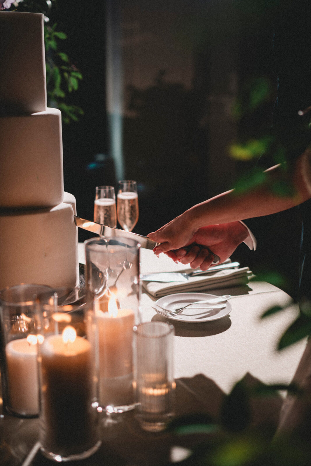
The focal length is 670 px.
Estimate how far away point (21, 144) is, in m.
1.16
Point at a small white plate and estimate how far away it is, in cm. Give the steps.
Pixel: (194, 309)
Edges: (155, 302), (229, 312)
Apparent size = √((229 - 155)² + (312 - 302)²) = 75 px
True size ≈ 13.4 cm
Depth = focal length · true size / apparent size = 670 · 13.4 / 75 = 119.7 cm
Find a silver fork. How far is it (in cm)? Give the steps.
Pixel: (201, 302)
Edges: (157, 306), (230, 297)
Apparent size = √((230 - 157)² + (306 - 297)²) = 74 px
True size ≈ 13.3 cm
Depth = focal length · true size / apparent size = 670 · 13.3 / 74 = 120.4 cm
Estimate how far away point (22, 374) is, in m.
0.91
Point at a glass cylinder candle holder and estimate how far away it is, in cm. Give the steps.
Pixel: (114, 315)
Edges: (111, 238), (117, 412)
Apparent size = √((117 - 111)² + (412 - 238)²) = 174 px
True size ≈ 24.7 cm
Depth = focal length · true size / apparent size = 670 · 24.7 / 174 = 95.1 cm
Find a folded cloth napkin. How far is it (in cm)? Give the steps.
Pixel: (200, 282)
Edges: (146, 290), (252, 274)
Apparent size = √((252 - 146)² + (290 - 274)²) = 107 px
True size ≈ 21.4 cm
Depth = focal length · true size / apparent size = 670 · 21.4 / 107 = 134.0 cm
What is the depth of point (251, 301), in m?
1.26
